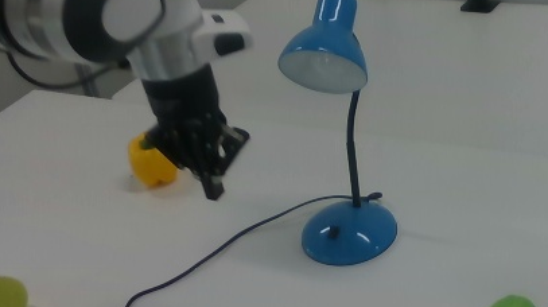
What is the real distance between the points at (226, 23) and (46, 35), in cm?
19.3
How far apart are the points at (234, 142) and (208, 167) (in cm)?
6.1
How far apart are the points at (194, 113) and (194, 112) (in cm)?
0.2
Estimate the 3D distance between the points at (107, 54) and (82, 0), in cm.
5.5
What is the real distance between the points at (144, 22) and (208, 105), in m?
0.15
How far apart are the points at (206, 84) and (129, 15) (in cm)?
14.9
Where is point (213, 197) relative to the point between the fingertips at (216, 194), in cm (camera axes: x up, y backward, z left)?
-0.3, 1.3, 0.1
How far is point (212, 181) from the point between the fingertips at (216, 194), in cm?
2.8
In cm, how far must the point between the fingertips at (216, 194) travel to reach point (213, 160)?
5.0
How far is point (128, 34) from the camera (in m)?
0.74
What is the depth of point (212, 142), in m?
0.91
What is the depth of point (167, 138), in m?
0.94
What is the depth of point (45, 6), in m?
0.71
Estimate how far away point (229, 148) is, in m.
0.90
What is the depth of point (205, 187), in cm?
96.1
